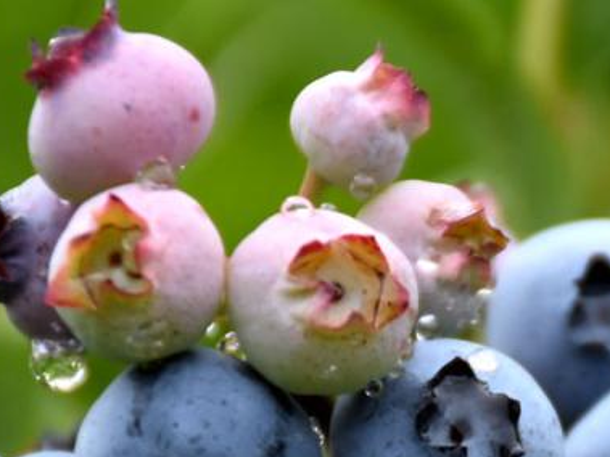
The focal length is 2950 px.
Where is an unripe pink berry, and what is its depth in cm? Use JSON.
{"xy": [115, 107], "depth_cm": 16.3}
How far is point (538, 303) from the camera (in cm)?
18.0
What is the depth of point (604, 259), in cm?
17.9
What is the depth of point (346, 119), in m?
0.166
